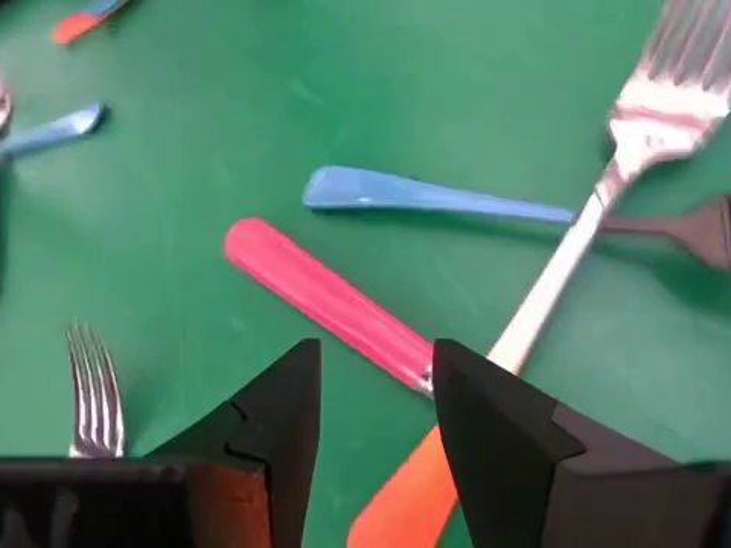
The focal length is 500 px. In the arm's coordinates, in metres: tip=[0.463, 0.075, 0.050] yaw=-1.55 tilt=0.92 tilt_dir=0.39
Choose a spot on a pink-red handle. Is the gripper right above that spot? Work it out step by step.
Pink-red handle: pixel (328, 305)
Where the gripper would land: (432, 401)
Gap right in the image ≈ -0.029 m
Gap up in the image ≈ 0.033 m
Image right, in the arm's axes = (cos(yaw), sin(yaw)) = (cos(-1.55), sin(-1.55)) = (0.021, -1.000)
Image up, in the arm's axes = (-sin(yaw), cos(yaw)) = (1.000, 0.021)
Move = gap right × image right + gap up × image up = -0.029 × (0.021, -1.000) + 0.033 × (1.000, 0.021) = (0.032, 0.030) m
Target = tip + move = (0.463, 0.075) + (0.032, 0.030) = (0.495, 0.105) m
Length of the move = √(0.032² + 0.030²) = 0.044 m
Lined up (within 0.02 m)? 0.044 ≥ 0.02, so no
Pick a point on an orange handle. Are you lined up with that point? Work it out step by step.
Orange handle: pixel (404, 490)
Where the gripper would land: (432, 401)
Gap right in the image ≈ -0.009 m
Gap up in the image ≈ -0.024 m
Image right, in the arm's axes = (cos(yaw), sin(yaw)) = (cos(-1.55), sin(-1.55)) = (0.021, -1.000)
Image up, in the arm's axes = (-sin(yaw), cos(yaw)) = (1.000, 0.021)
Move = gap right × image right + gap up × image up = -0.009 × (0.021, -1.000) + (-0.024) × (1.000, 0.021) = (-0.024, 0.008) m
Target = tip + move = (0.463, 0.075) + (-0.024, 0.008) = (0.439, 0.083) m
Length of the move = √((-0.024)² + 0.008²) = 0.025 m
Lined up (within 0.02 m)? 0.025 ≥ 0.02, so no
